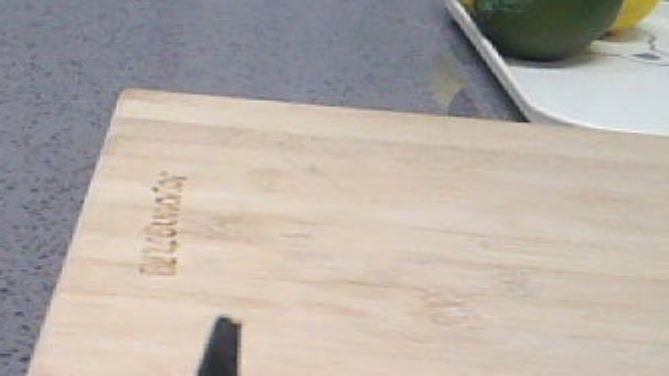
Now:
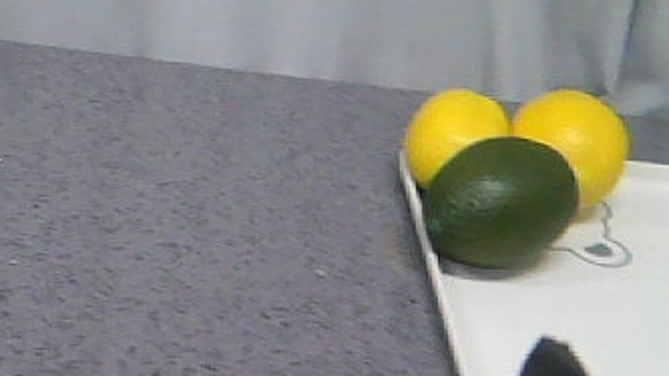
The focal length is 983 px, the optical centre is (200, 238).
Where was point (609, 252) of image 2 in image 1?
[656, 57]
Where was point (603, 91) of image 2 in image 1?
out of view
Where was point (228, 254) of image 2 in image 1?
[287, 51]
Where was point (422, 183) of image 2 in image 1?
out of view
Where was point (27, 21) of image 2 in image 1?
out of view
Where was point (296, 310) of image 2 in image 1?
[358, 80]
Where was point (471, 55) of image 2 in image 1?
out of view
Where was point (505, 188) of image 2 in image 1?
out of view
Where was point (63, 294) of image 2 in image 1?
[134, 65]
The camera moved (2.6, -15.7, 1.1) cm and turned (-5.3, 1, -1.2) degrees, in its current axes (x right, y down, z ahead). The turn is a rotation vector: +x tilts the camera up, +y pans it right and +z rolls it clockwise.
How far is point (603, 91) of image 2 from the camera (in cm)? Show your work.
Match in image 1: out of view, so can't triangulate
Estimated depth ≈ 71.3 cm
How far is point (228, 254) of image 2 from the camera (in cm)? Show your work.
Match in image 1: (287, 51)
Lens distortion: small
Without the rotation = (287, 51) rotated by (5.3, -1, 1.2) degrees = (276, -43)
Shift in y = -43 - 254 = -297 px
Pixels from centre = -43 - 238 = -281 px
Depth = (focal length × move down - pixels from centre × move ahead) / shift = (983 × (-15.7) - (-281) × 1.1) / (-297) = (-15433.1 - (-309.1)) / (-297) = -15124 / (-297) = 50.9 cm
